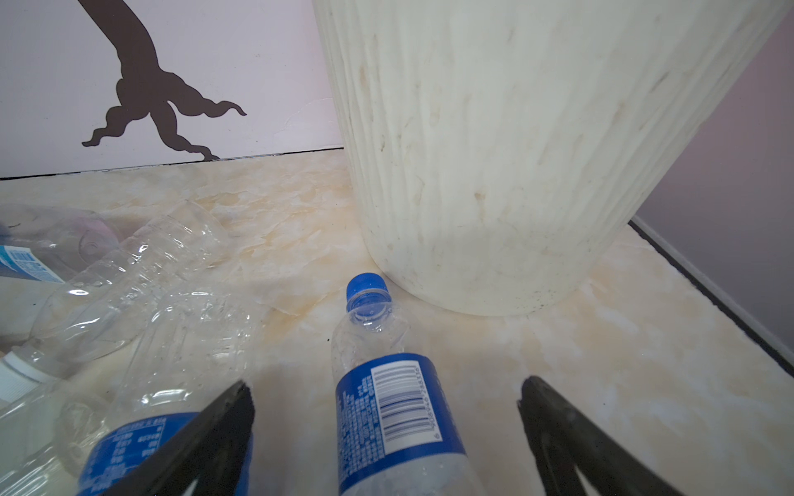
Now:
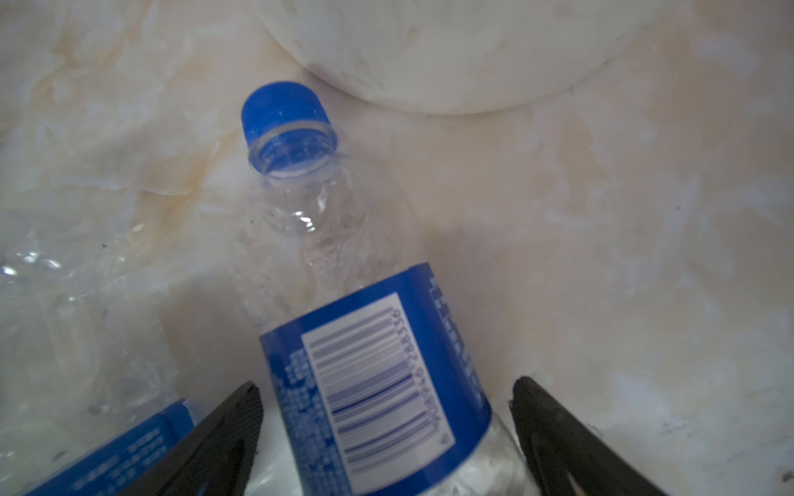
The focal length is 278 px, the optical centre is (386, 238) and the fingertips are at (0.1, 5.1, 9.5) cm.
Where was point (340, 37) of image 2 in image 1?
[407, 262]
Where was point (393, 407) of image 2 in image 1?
[411, 409]
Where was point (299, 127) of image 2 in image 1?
[376, 291]
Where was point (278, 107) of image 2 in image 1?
[372, 281]
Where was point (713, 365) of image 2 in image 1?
out of view
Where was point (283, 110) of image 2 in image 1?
[373, 282]
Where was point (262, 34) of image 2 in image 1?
[365, 253]
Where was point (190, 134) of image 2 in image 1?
[312, 287]
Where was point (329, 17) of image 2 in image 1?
[404, 254]
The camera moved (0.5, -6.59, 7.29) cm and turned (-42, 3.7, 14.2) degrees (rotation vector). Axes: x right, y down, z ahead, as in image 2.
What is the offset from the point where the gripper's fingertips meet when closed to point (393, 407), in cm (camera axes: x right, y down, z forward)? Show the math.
Same point in image 1: (411, 409)
Lens distortion: small
Corrected for the turn = (411, 409) rotated by (42, -3.7, -14.2) degrees = (402, 181)
Disparity in y = 181 − 407 = -226 px
Pixels from centre = 181 − 238 = -57 px
Depth = (focal length × move down − pixels from centre × move ahead) / disparity = (278 × (-6.59) − (-57) × 7.29) / (-226) = (-1832.02 − (-415.53)) / (-226) = -1416.49 / (-226) = 6.3 cm
Right of the camera ≈ 0.2 cm
Down from the camera ≈ 3.5 cm
Offset = (right, down, depth) − fingertips = (0.2, 3.5, 6.3) − (0.1, 5.1, 9.5) = (0.1, -1.6, -3.2) cm
Would closing now pinch that exact spot? no
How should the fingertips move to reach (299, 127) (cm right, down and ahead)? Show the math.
Same point in image 1: (376, 291)
Lens distortion: small, but non-square pixels can throw off triangulation
Depth ≈ 9.5 cm
Right of the camera ≈ -3.0 cm
Down from the camera ≈ -3.5 cm
Offset = (right, down, depth) − fingertips = (-3.0, -3.5, 9.5) − (0.1, 5.1, 9.5) = (-3.1, -8.6, 0.0) cm
Would closing now pinch that exact spot? no
